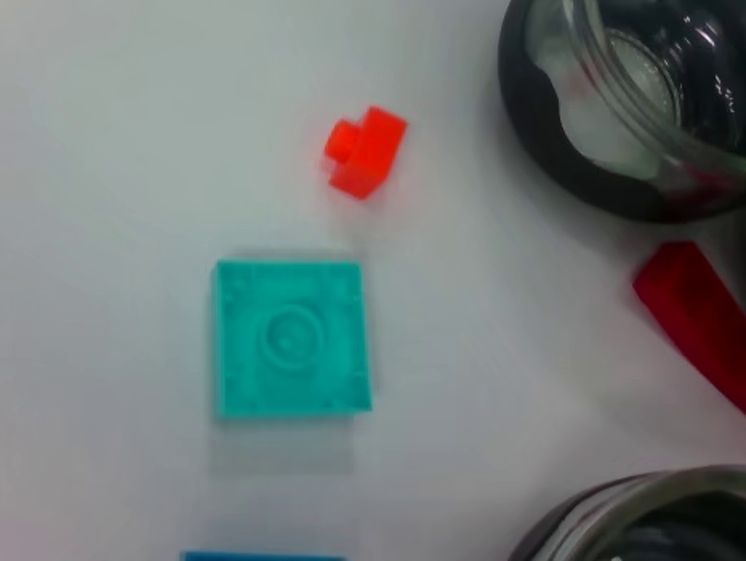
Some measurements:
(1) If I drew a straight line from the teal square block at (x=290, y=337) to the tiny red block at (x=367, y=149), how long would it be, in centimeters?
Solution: 4.5
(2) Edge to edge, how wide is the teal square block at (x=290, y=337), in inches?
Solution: 1.3
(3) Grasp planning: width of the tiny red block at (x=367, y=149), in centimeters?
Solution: 1.6
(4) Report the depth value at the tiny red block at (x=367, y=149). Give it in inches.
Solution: 8.5
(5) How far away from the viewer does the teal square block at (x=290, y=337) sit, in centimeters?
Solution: 20.6
